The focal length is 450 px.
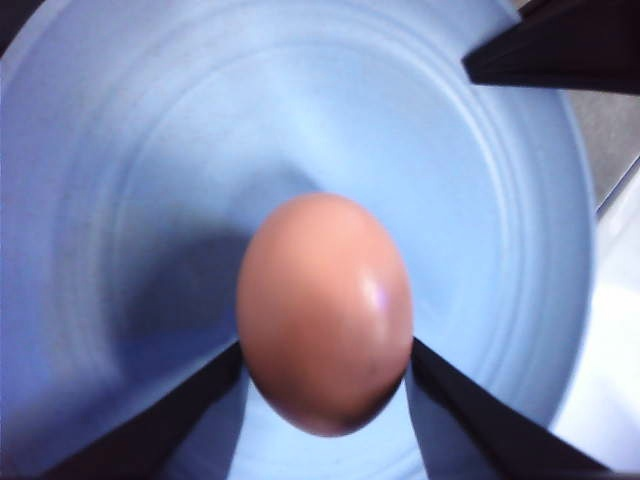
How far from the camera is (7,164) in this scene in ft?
0.352

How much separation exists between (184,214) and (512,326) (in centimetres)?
12.9

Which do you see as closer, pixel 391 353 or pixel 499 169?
pixel 391 353

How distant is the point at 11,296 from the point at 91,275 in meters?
0.019

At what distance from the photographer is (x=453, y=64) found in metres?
0.158

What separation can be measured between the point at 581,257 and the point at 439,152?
7.3cm

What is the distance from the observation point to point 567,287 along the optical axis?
180 millimetres

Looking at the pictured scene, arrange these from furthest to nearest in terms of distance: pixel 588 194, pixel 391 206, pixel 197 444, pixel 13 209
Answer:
pixel 588 194, pixel 391 206, pixel 13 209, pixel 197 444

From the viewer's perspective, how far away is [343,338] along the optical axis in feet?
0.330

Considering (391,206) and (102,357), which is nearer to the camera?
(102,357)

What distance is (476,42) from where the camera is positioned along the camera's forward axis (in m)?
0.156

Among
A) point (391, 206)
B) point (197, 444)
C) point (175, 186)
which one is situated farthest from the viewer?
point (391, 206)

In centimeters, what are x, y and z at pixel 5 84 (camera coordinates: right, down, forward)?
(-7.5, -3.5, 10.4)

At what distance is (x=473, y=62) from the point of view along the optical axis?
0.158 meters

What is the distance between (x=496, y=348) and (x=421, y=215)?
0.061m

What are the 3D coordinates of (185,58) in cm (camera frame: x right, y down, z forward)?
(-4.1, -5.0, 12.7)

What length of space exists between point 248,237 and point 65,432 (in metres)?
0.070

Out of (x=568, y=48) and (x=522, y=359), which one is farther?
(x=522, y=359)

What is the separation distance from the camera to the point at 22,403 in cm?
10.9

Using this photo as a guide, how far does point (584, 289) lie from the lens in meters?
0.181

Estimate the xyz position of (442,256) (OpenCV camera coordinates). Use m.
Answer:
(0.041, 0.006, 0.168)

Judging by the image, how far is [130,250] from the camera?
129 millimetres
